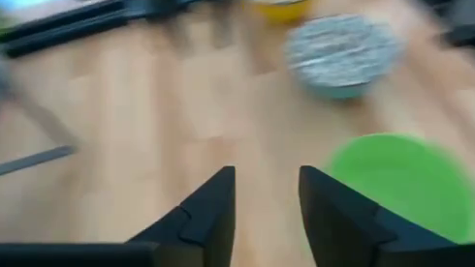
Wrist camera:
Operator: The green bowl at <392, 166>: still ahead of the fingertips after they advance 5 inches in the direction they face?
Robot: Yes.
Operator: Is the green bowl at <392, 166> leftward or rightward of the gripper?
Robot: I'd say right.
